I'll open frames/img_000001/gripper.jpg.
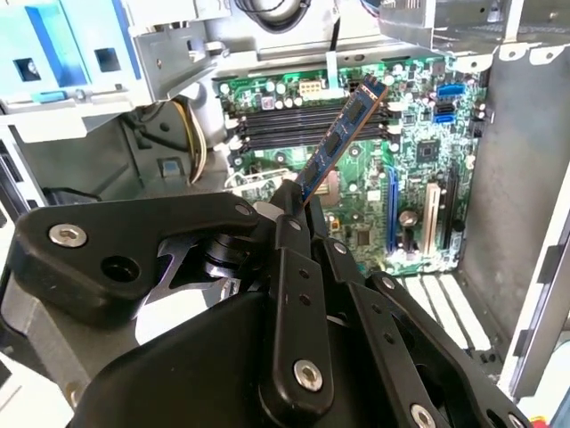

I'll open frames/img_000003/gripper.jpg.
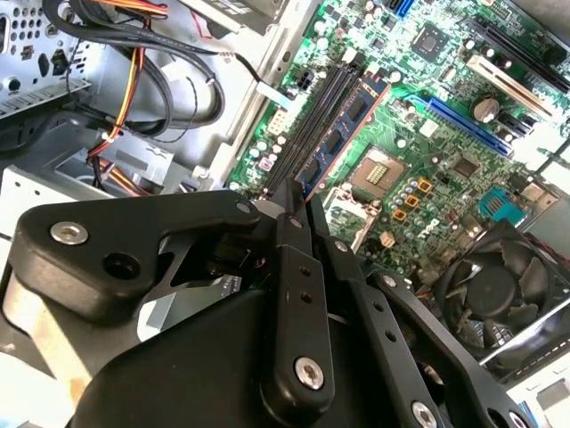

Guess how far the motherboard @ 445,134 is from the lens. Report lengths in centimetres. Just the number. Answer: 31
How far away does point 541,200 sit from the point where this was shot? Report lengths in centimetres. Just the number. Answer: 31
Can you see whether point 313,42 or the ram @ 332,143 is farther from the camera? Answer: point 313,42
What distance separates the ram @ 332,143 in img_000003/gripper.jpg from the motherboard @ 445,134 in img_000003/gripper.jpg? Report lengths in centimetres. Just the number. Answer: 19
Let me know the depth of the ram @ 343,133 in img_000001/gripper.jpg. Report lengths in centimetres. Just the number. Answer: 14
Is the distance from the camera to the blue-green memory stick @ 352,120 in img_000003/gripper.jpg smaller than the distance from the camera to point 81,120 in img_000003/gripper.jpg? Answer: Yes
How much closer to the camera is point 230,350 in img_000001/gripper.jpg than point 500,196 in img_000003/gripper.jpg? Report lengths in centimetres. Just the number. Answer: 25
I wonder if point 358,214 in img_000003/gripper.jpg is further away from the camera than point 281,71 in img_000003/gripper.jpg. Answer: Yes
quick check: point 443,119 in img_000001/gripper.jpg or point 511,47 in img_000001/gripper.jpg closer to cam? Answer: point 511,47 in img_000001/gripper.jpg
